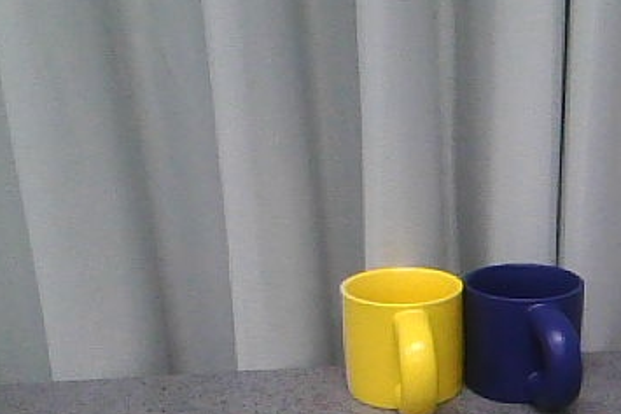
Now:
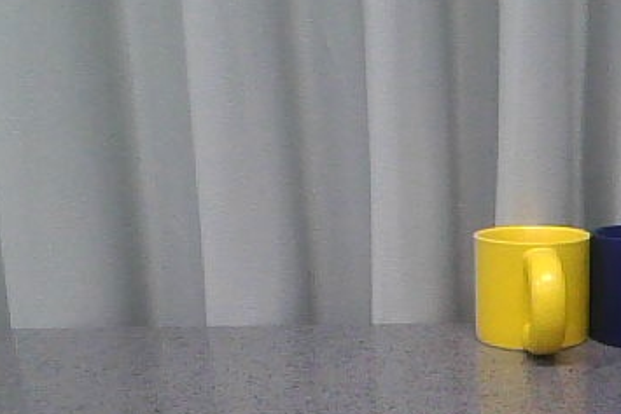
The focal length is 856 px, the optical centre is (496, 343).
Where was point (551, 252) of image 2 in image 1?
[421, 314]
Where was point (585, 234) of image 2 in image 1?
[457, 286]
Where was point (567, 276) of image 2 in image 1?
[438, 338]
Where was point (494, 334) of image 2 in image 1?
[365, 392]
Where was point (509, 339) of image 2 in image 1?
[382, 399]
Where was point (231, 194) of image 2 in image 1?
[67, 239]
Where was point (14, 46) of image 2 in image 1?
out of view
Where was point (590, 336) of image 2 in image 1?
[465, 385]
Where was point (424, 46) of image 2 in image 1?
[274, 76]
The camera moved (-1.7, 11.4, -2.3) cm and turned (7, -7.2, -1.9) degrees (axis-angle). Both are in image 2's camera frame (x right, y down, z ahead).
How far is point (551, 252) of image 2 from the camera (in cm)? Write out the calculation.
Same point in image 1: (421, 314)
Lens distortion: small
With the camera's turn undone = (421, 314) rotated by (-7, 7.2, 1.9) degrees = (528, 418)
Parallax in y = 418 - 252 = 166 px
Pixels from centre = 418 - 343 = 75 px
Depth = (focal length * move down - pixels from centre * move ahead) / parallax = (856 * 11.4 - 75 * (-2.3)) / 166 = (9758.4 - (-172.5)) / 166 = 9930.9 / 166 = 59.8 cm
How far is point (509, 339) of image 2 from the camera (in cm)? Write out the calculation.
Same point in image 1: (382, 399)
Lens distortion: small
With the camera's turn undone = (382, 399) rotated by (-7, 7.2, 1.9) degrees = (486, 502)
Parallax in y = 502 - 339 = 163 px
Pixels from centre = 502 - 343 = 159 px
Depth = (focal length * move down - pixels from centre * move ahead) / parallax = (856 * 11.4 - 159 * (-2.3)) / 163 = (9758.4 - (-365.7)) / 163 = 10124.1 / 163 = 62.1 cm
